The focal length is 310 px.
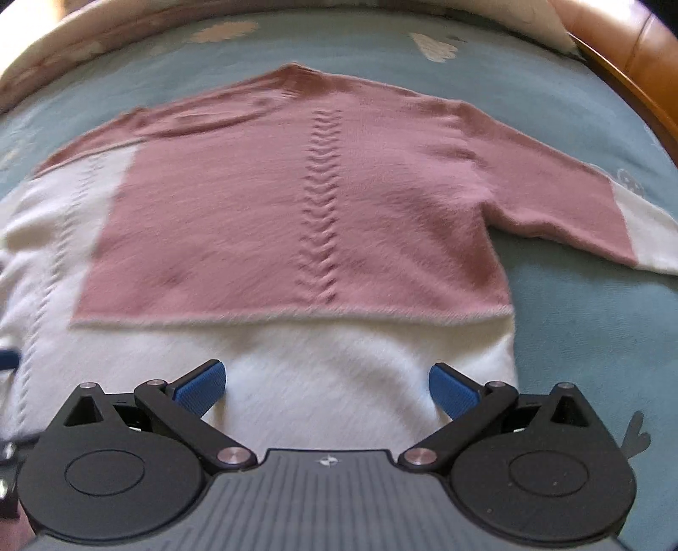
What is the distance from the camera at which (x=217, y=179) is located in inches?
8.45

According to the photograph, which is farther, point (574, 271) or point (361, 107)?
point (361, 107)

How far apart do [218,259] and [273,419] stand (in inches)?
3.92

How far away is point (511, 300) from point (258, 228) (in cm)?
15.6

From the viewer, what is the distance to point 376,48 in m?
0.344

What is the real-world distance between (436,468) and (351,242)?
14.4 cm

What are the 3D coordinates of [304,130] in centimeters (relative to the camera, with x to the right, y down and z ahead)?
(-2.0, -13.0, 23.6)

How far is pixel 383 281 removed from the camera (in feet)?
0.555

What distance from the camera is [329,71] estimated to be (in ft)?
0.988

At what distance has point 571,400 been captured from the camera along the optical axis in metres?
0.068

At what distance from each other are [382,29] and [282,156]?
0.410 metres

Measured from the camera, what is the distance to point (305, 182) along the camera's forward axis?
207 millimetres

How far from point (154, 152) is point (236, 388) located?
0.231 meters

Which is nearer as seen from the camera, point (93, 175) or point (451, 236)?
point (451, 236)

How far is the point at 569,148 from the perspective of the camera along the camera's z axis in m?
0.246

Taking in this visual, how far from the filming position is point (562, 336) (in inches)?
6.09

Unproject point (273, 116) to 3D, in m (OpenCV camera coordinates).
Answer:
(-0.050, -0.154, 0.249)

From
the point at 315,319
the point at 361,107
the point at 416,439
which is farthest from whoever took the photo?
the point at 361,107

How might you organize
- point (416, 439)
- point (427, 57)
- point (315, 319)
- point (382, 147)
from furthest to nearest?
point (427, 57), point (382, 147), point (315, 319), point (416, 439)

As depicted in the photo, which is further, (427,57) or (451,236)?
(427,57)

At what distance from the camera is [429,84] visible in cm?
28.8

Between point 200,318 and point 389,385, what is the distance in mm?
107

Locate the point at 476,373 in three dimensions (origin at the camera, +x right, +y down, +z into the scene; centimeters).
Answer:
(7.5, 4.3, 14.4)
